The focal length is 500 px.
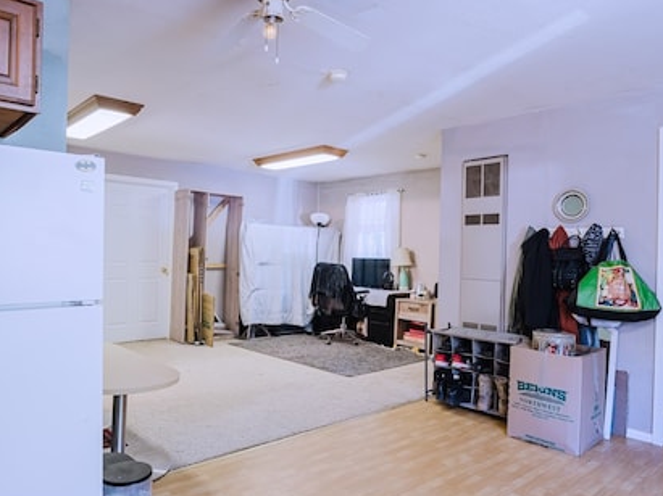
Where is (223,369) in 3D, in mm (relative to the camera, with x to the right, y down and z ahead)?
(-1104, 1235, 5022)

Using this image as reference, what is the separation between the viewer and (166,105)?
4008 mm

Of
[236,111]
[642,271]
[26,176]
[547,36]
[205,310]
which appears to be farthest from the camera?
[205,310]

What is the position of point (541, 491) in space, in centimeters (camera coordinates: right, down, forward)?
(109, 128, 266)

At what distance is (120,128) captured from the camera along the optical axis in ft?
15.7

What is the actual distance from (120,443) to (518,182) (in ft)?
11.1

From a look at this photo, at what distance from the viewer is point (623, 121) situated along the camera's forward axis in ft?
11.8

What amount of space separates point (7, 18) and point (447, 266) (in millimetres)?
3643

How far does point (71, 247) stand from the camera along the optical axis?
1670 millimetres

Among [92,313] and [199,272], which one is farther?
[199,272]

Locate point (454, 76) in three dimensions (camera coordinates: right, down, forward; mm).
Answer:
(776, -1098, 3262)

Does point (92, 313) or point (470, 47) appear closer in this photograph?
point (92, 313)

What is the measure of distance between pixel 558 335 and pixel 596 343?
0.37m

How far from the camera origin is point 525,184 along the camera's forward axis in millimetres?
4049

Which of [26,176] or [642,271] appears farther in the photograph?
[642,271]

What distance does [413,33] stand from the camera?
264cm

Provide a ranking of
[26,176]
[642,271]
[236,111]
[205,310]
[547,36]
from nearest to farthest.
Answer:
[26,176] → [547,36] → [642,271] → [236,111] → [205,310]

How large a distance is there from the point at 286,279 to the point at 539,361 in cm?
439

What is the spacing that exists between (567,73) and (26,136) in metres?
3.02

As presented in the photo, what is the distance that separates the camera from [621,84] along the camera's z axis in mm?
3380

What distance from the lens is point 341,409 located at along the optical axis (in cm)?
391

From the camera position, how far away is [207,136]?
16.6 feet

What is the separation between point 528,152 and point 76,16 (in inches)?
128
